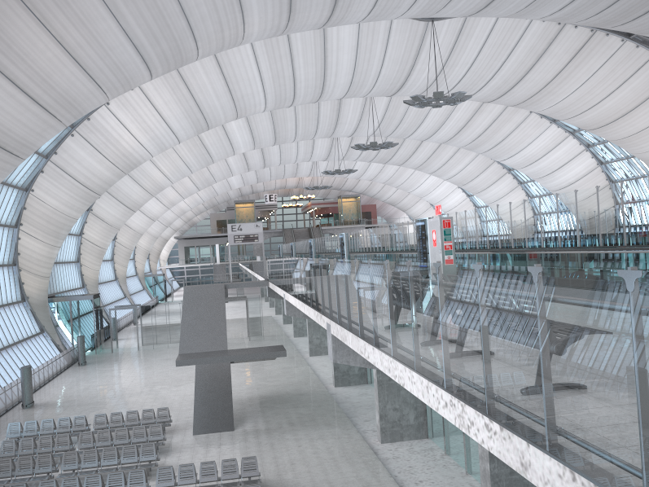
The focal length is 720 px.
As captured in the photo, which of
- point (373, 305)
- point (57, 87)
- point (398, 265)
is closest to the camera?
point (398, 265)

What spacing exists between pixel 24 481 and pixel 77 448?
9.82 feet

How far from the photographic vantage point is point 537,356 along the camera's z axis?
4.08 m

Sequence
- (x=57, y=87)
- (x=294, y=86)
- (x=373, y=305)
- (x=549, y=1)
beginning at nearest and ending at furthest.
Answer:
1. (x=373, y=305)
2. (x=57, y=87)
3. (x=549, y=1)
4. (x=294, y=86)

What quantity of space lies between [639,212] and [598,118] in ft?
133

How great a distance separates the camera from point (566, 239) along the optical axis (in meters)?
16.9

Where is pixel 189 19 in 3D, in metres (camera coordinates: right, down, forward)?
(-5.07, -8.44, 27.31)

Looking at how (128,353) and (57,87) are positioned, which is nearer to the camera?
(57,87)

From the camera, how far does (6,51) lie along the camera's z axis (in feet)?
80.5

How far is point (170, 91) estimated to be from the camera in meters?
42.5

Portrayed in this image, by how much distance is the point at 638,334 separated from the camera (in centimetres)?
303

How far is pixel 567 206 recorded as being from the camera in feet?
54.9

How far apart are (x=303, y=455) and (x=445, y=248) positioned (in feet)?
28.0

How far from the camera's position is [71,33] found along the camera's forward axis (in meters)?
25.2

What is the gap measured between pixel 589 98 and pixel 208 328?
34.1 metres

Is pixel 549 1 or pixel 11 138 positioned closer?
pixel 11 138

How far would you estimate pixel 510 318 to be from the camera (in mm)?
4454

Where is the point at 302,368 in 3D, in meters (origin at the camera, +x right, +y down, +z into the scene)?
(-1.14, 6.57, 38.14)

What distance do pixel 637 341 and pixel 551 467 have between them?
1290 millimetres

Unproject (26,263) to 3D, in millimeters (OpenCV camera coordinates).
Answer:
(-17991, 1199, 44619)

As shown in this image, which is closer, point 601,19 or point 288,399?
point 288,399

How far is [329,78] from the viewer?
46.2 m

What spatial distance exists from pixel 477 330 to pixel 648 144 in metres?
52.4
